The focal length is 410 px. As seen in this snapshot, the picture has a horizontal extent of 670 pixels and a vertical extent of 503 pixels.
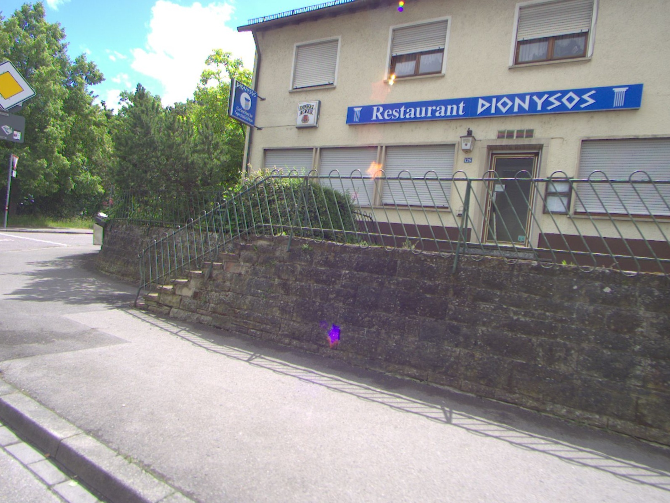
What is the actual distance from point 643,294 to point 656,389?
2.71ft

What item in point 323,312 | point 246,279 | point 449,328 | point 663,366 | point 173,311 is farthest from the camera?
point 173,311

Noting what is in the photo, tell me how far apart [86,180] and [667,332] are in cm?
3278

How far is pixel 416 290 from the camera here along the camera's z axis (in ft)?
15.9

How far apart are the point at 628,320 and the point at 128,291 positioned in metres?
8.38

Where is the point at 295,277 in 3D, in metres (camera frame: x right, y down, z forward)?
(-0.55, 0.35, 5.71)

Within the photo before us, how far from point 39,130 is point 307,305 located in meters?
30.0

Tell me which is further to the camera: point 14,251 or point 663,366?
point 14,251

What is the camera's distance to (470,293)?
4.59 m

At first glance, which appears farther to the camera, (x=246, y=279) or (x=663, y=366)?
(x=246, y=279)

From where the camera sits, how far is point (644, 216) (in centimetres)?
822

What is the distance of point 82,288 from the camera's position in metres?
8.21

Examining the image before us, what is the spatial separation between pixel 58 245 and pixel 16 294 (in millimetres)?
10824

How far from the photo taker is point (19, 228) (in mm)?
23054

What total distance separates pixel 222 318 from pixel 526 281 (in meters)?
4.15

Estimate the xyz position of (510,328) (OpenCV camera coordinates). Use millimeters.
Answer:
(1832, 772, 4279)

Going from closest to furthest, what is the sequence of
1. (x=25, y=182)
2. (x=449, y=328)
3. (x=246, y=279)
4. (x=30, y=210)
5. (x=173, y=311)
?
(x=449, y=328) < (x=246, y=279) < (x=173, y=311) < (x=25, y=182) < (x=30, y=210)

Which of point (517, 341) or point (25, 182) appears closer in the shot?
point (517, 341)

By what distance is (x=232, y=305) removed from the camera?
20.1ft

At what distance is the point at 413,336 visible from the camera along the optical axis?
4.74 m

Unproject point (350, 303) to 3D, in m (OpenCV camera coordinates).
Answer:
(0.20, 0.63, 5.19)

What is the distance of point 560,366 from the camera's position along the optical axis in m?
3.98

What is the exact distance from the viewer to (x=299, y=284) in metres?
5.70
